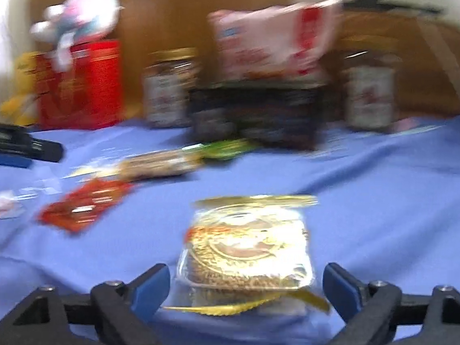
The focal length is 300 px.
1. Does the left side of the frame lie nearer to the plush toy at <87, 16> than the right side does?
Yes
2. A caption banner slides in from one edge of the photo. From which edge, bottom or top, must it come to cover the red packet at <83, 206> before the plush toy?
Bottom
